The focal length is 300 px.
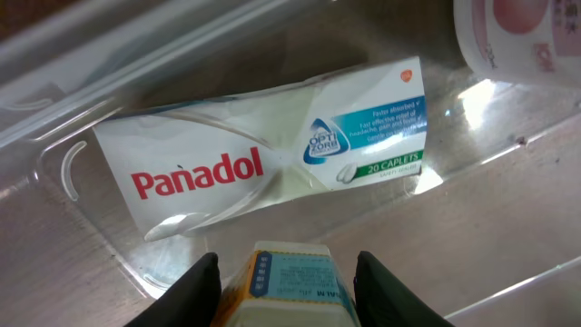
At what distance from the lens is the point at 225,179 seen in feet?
0.365

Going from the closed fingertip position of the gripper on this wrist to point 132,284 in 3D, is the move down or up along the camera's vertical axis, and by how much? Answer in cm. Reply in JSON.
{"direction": "down", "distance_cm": 3.6}

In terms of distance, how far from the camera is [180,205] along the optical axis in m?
0.115

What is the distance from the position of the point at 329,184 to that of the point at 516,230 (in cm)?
15.7

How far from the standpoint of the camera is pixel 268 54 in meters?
0.133

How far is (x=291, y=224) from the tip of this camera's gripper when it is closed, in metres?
0.073

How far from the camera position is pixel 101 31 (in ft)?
0.395

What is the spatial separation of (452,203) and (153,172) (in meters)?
0.166

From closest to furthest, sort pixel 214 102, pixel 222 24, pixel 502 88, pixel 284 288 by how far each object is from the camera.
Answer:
pixel 284 288, pixel 214 102, pixel 222 24, pixel 502 88

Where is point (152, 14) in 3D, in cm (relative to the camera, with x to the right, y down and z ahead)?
(-5.7, -6.2, 12.0)

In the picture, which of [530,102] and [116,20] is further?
[530,102]

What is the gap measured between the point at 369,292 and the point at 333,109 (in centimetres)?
6.1

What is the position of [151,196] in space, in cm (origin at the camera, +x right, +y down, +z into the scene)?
(-5.3, 1.2, 11.2)

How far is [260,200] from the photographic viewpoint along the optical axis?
0.117 meters

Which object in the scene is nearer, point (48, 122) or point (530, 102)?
point (48, 122)

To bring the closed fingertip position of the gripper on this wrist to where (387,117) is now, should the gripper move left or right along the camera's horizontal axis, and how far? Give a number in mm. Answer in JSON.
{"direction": "right", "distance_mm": 37}

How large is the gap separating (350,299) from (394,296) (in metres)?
0.012

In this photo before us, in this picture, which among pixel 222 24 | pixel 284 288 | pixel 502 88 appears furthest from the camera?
pixel 502 88

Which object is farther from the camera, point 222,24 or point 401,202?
point 401,202

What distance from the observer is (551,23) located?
0.087m

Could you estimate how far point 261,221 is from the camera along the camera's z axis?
0.165 metres

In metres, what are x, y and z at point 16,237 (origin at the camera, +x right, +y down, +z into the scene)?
(-0.141, 0.038, 0.150)

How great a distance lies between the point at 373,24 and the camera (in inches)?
5.27

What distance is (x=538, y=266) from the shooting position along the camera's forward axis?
210mm

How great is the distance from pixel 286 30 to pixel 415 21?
0.198ft

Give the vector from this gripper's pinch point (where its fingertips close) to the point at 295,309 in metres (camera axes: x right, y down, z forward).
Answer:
(0.002, -0.001, -0.029)

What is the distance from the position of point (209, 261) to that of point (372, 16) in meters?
0.122
